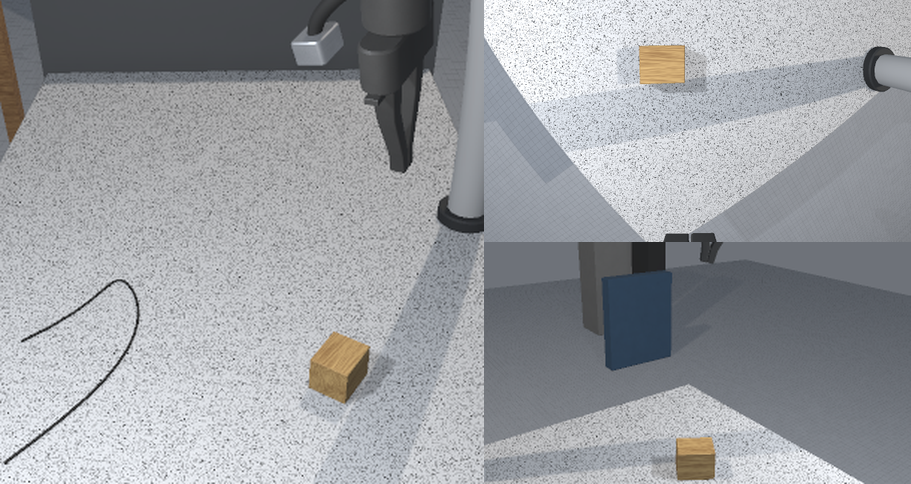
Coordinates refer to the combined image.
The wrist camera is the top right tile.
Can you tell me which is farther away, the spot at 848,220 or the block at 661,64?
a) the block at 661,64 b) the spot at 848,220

b) the spot at 848,220

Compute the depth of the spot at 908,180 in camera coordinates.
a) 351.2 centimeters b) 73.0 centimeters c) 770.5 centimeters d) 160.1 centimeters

d) 160.1 centimeters

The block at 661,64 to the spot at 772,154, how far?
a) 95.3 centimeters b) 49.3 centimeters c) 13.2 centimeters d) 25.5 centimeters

d) 25.5 centimeters

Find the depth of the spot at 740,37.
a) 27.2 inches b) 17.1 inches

b) 17.1 inches

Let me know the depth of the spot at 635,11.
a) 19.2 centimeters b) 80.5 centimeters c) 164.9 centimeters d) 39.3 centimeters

d) 39.3 centimeters

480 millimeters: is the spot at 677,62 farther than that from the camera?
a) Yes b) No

b) No

